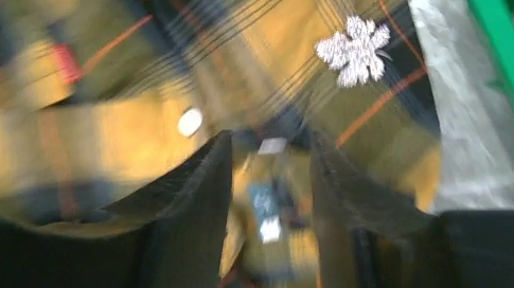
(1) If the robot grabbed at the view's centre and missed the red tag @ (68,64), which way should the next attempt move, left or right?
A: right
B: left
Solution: B
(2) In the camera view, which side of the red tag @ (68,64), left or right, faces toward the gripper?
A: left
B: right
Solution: B
